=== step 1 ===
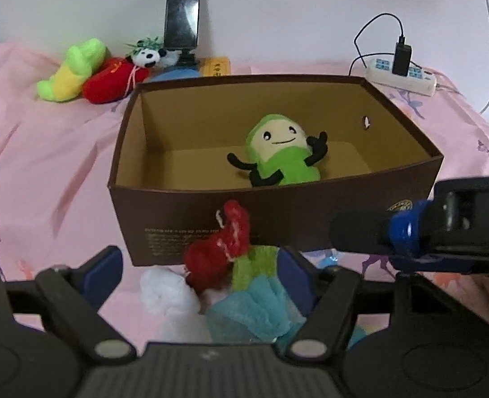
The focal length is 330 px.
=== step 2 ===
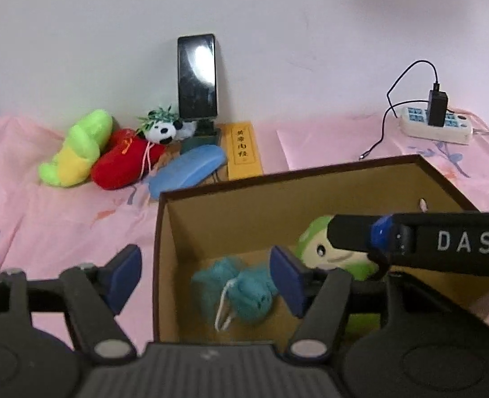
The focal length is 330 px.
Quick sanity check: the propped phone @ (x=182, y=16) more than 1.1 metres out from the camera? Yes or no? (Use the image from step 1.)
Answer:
no
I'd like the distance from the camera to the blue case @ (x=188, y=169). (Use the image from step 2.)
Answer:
I'd estimate 0.483 metres.
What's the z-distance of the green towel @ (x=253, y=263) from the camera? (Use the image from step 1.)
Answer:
I'd estimate 0.253 metres.
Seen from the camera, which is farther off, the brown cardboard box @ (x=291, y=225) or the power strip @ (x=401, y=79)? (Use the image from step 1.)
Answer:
Looks like the power strip.
